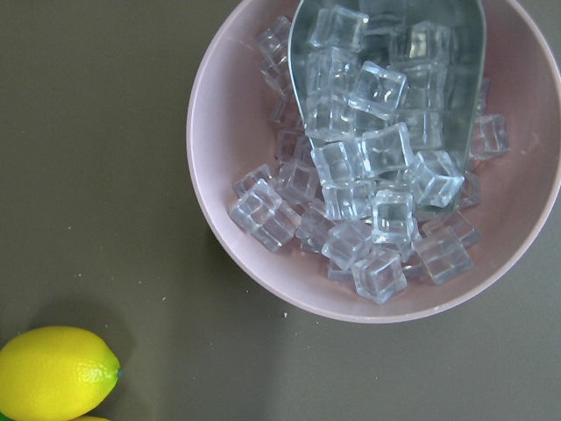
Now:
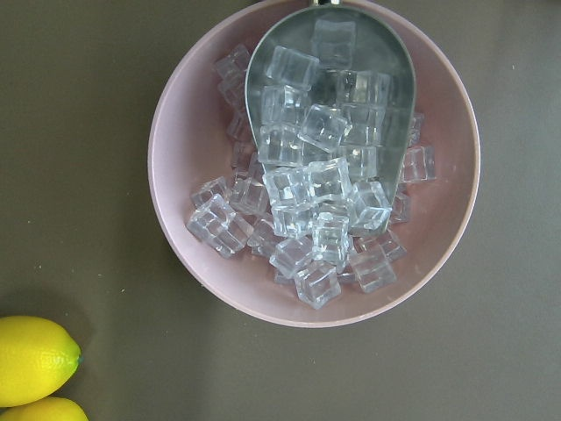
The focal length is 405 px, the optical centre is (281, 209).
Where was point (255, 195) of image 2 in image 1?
[302, 181]
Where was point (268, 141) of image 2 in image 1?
[316, 114]
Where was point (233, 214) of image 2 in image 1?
[280, 201]
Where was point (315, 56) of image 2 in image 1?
[363, 12]
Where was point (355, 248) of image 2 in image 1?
[420, 234]
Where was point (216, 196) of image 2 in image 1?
[260, 181]
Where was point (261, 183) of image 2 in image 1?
[309, 166]
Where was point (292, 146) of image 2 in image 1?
[343, 118]
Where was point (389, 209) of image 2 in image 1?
[461, 178]
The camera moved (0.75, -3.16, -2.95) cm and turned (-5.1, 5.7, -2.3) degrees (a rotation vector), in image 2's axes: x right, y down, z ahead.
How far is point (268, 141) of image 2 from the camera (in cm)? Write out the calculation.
In image 1: (316, 114)
Lens distortion: small
Without the rotation = (316, 114) rotated by (5.1, -5.7, 2.3) degrees = (281, 76)
Shift in y = 76 - 141 = -65 px
Pixels from centre = 76 - 209 = -133 px
Depth = (focal length * move down - pixels from centre * move ahead) / shift = (405 * (-3.16) - (-133) * (-2.95)) / (-65) = (-1279.8 - 392.35) / (-65) = -1672.15 / (-65) = 25.7 cm
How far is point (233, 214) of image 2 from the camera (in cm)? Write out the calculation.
In image 1: (280, 201)
Lens distortion: small
Without the rotation = (280, 201) rotated by (5.1, -5.7, 2.3) degrees = (240, 164)
Shift in y = 164 - 214 = -50 px
Pixels from centre = 164 - 209 = -45 px
Depth = (focal length * move down - pixels from centre * move ahead) / shift = (405 * (-3.16) - (-45) * (-2.95)) / (-50) = (-1279.8 - 132.75) / (-50) = -1412.55 / (-50) = 28.3 cm
